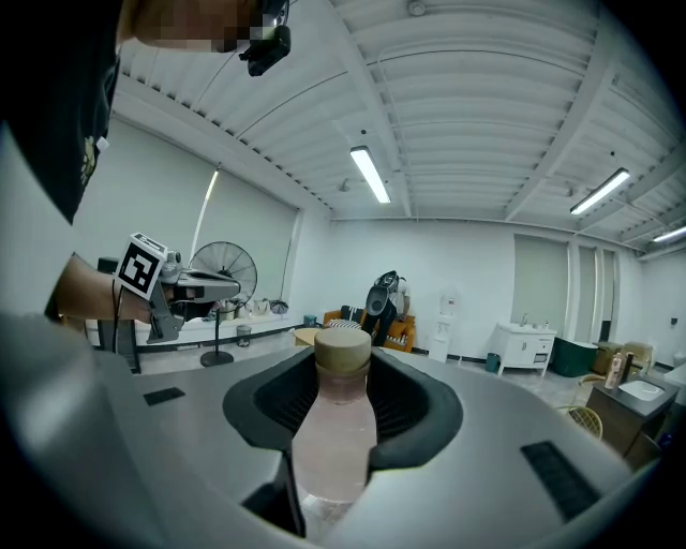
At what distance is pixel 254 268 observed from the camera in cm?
179.8

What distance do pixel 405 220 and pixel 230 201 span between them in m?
3.325

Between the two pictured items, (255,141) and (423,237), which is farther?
(423,237)

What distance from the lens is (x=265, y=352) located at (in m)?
2.118

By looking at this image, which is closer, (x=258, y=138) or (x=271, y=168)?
(x=258, y=138)

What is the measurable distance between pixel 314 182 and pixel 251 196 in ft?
3.813

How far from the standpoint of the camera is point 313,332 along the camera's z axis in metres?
2.119

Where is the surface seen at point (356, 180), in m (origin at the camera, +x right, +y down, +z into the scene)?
(0.219, -1.501, 2.581)

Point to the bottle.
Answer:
(334, 434)

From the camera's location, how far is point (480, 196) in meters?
2.132

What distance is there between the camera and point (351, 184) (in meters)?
2.746

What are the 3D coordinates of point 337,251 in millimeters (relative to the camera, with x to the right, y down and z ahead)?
(-160, -413, 3956)

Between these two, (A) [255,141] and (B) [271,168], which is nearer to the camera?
(A) [255,141]

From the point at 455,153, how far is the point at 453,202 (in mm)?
1264

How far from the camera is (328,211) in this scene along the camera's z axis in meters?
3.923

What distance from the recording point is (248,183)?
2.303 metres

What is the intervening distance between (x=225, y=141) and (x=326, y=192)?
200.9 centimetres

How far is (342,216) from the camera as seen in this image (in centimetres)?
392.4
